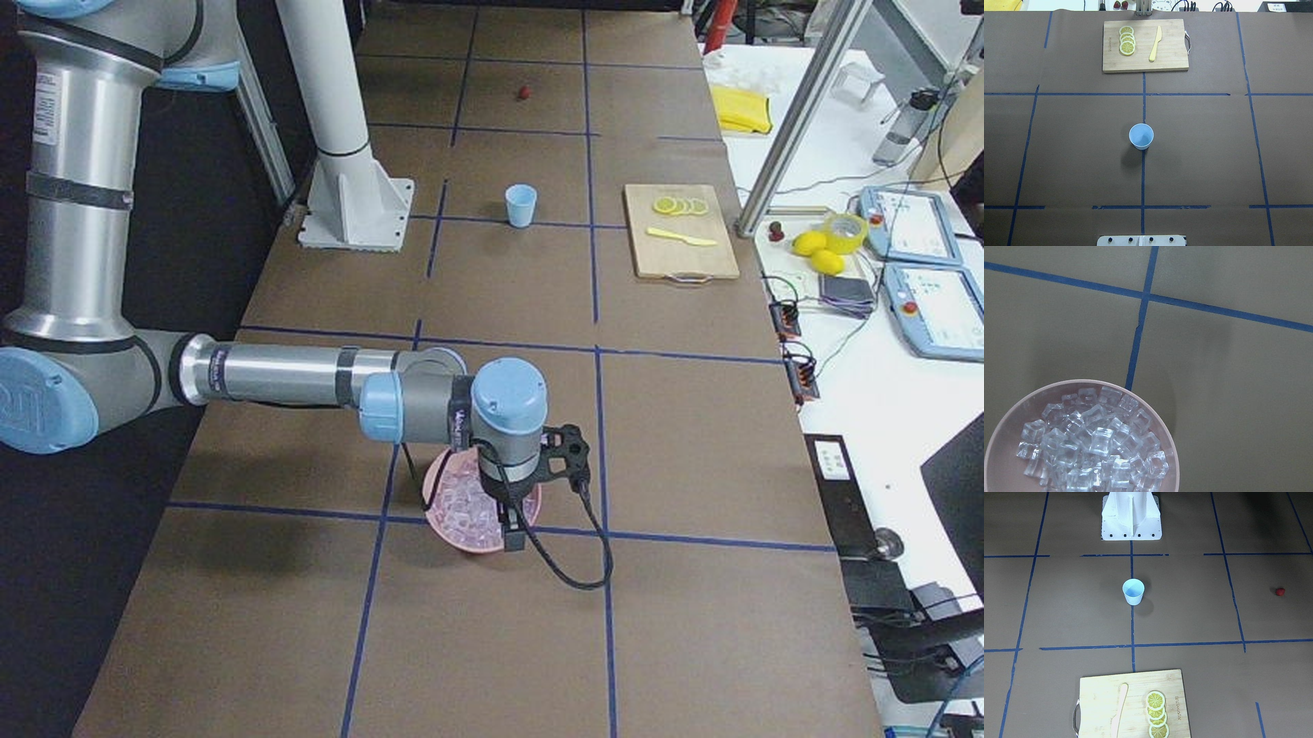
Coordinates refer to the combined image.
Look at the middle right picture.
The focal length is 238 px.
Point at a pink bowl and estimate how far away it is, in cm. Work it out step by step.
Position in the image: (1020, 412)
Opposite edges: (992, 435), (1170, 435)
Size in pixels = 1170 - 992 = 178 px
Physical size ≈ 18.4 cm
Depth = focal length × physical size / size in pixels = 238 × 18.4 / 178 = 24.6 cm
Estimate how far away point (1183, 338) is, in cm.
34.3
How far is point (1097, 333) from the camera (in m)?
0.339
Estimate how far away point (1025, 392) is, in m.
0.338
